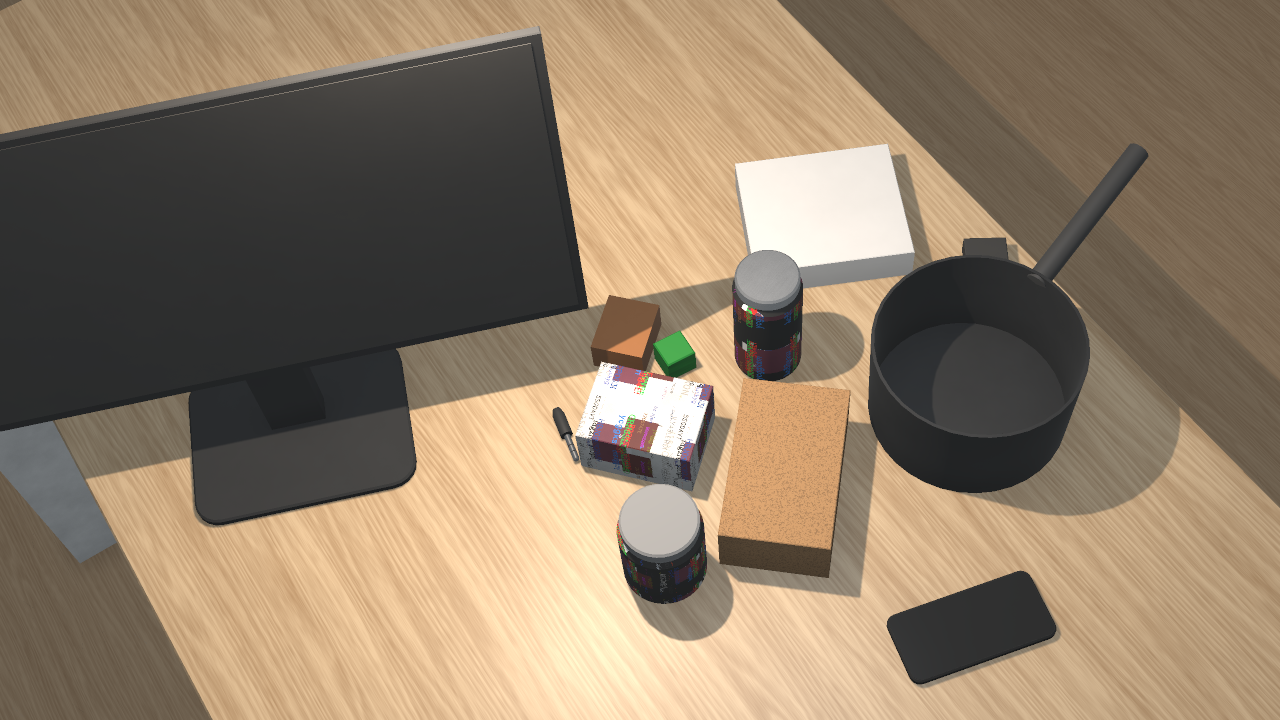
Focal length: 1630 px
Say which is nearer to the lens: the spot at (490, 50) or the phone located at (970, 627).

The spot at (490, 50)

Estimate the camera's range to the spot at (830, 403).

1.55 meters

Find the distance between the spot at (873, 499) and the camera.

1.56 meters

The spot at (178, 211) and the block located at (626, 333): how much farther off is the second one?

0.32 meters

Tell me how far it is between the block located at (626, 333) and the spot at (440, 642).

0.36 meters

